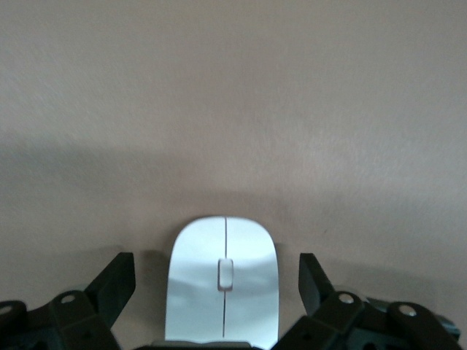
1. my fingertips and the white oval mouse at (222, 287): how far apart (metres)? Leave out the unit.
0.031
